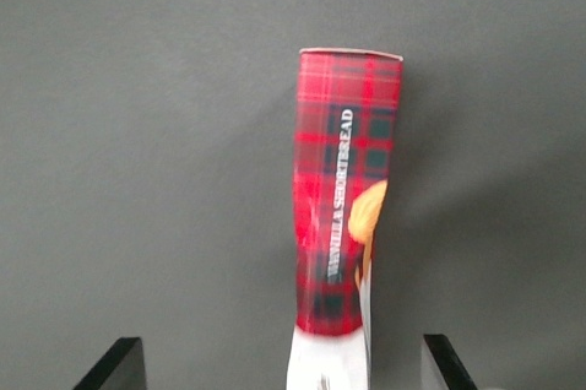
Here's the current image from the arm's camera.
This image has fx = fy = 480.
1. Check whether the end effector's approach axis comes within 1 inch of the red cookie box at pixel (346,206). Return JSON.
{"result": false}
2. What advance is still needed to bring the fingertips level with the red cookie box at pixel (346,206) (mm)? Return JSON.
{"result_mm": 38}
